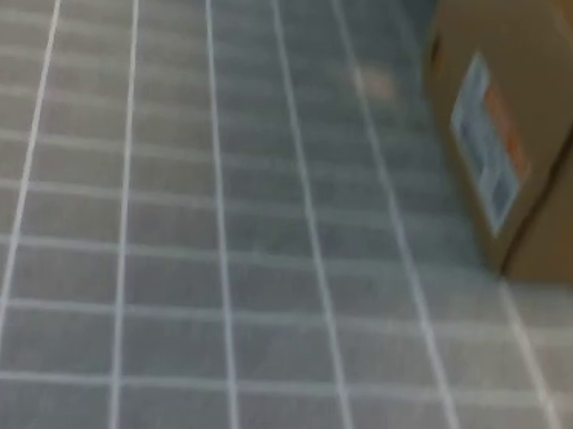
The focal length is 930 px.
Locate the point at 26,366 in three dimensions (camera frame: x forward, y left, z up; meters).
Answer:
(0.383, 0.105, -0.062)

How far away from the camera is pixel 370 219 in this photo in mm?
497

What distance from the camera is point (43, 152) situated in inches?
19.00

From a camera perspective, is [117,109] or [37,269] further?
[117,109]

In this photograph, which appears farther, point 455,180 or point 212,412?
point 455,180

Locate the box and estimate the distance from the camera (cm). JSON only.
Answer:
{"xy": [559, 119], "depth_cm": 42.6}

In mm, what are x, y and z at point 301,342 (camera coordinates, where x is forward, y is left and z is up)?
(422, -7, -58)

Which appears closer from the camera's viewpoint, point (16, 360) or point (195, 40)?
point (16, 360)

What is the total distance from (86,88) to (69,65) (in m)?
0.024

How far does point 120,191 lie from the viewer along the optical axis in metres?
0.473

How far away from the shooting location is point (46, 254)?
43.1 cm

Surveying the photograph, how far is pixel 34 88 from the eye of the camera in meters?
0.521

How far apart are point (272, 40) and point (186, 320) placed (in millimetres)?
260

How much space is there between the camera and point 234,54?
1.949 ft

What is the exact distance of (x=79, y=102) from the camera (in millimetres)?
521

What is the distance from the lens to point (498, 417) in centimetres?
41.2

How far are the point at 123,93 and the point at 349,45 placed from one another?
0.174 metres

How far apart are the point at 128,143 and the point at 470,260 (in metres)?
0.193
